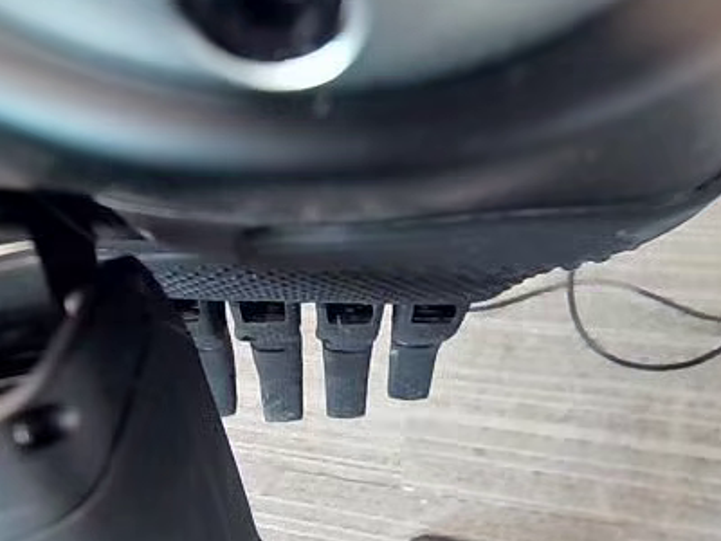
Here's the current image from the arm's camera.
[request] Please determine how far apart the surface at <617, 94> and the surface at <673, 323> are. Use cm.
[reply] The Euclidean distance from the surface at <617, 94> to the surface at <673, 323> measures 62.7 cm.
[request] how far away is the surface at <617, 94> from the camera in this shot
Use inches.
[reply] The range from the camera to the surface at <617, 94> is 2.5 in.
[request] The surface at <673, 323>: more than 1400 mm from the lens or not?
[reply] Nope.
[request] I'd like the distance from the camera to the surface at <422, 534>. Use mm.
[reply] The range from the camera to the surface at <422, 534> is 610 mm.
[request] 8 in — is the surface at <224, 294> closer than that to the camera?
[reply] Yep.
